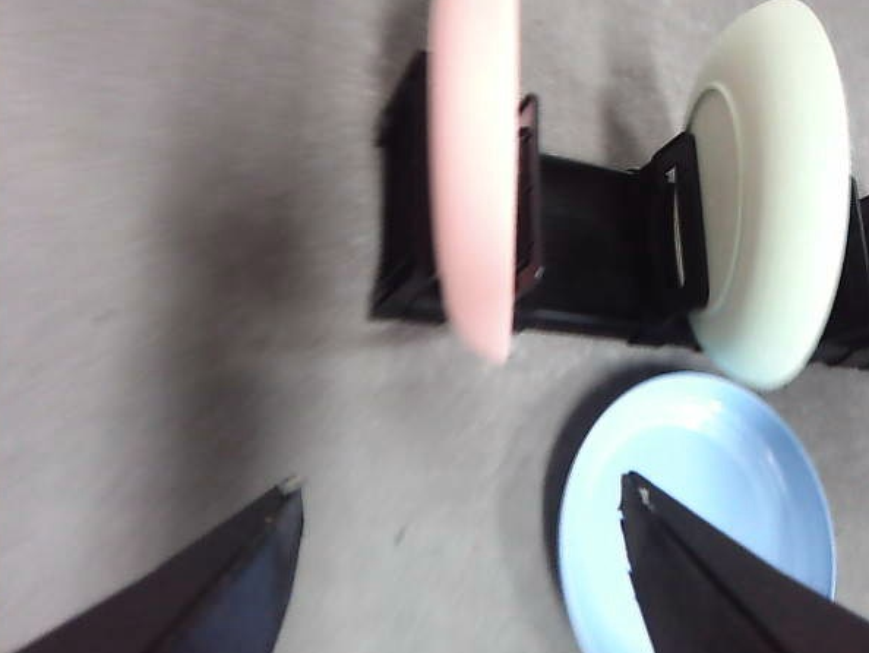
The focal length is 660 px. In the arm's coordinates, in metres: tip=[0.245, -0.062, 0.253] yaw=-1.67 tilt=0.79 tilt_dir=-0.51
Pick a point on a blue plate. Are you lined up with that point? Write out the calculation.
Blue plate: pixel (701, 489)
Spot straight below the gripper: (290, 547)
Error right in the image ≈ 0.252 m
Error up in the image ≈ 0.036 m
Image right, in the arm's axes = (cos(yaw), sin(yaw)) = (cos(-1.67), sin(-1.67)) = (-0.099, -0.995)
Image up, in the arm's axes = (-sin(yaw), cos(yaw)) = (0.995, -0.099)
Move = error right · image right + error up · image up = 0.252 · (-0.099, -0.995) + 0.036 · (0.995, -0.099) = (0.011, -0.254) m
Target = tip + move = (0.245, -0.062) + (0.011, -0.254) = (0.256, -0.316) m
Distance to move = √(0.011² + (-0.254)²) = 0.254 m
Lined up (within 0.02 m)? 0.254 ≥ 0.02, so no
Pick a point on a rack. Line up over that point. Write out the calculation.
Rack: pixel (599, 248)
Spot straight below the gripper: (290, 547)
Error right in the image ≈ 0.178 m
Error up in the image ≈ 0.186 m
Image right, in the arm's axes = (cos(yaw), sin(yaw)) = (cos(-1.67), sin(-1.67)) = (-0.099, -0.995)
Image up, in the arm's axes = (-sin(yaw), cos(yaw)) = (0.995, -0.099)
Move = error right · image right + error up · image up = 0.178 · (-0.099, -0.995) + 0.186 · (0.995, -0.099) = (0.167, -0.196) m
Target = tip + move = (0.245, -0.062) + (0.167, -0.196) = (0.412, -0.258) m
Distance to move = √(0.167² + (-0.196)²) = 0.257 m
Lined up before the move (within 0.02 m)? 0.257 ≥ 0.02, so no
